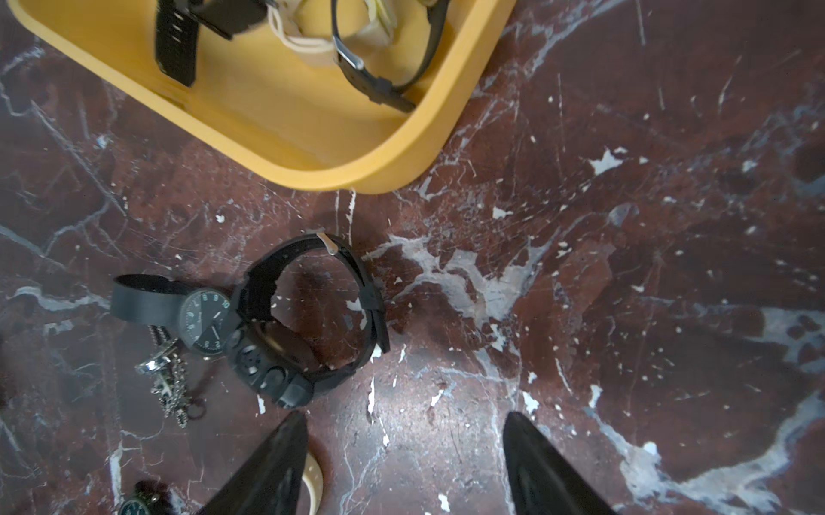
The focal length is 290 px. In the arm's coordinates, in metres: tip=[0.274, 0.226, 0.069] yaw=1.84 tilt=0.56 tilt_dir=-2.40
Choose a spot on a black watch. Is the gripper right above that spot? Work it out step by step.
Black watch: at (273, 362)
Where the gripper would land: (436, 366)
Offset right in the picture ~ -0.060 m
Offset up in the picture ~ 0.010 m
Picture right, in the arm's axes = (cos(yaw), sin(yaw)) = (cos(1.84), sin(1.84)) = (-0.266, 0.964)
Picture up, in the arm's axes = (-sin(yaw), cos(yaw)) = (-0.964, -0.266)
Move = offset right * picture right + offset up * picture up = -0.060 * (-0.266, 0.964) + 0.010 * (-0.964, -0.266) = (0.006, -0.060) m
Goal = tip + move = (0.274, 0.226) + (0.006, -0.060) = (0.280, 0.166) m
Distance to move = sqrt(0.006**2 + (-0.060)**2) = 0.060 m
Lined up (within 0.02 m)? 0.060 >= 0.02, so no
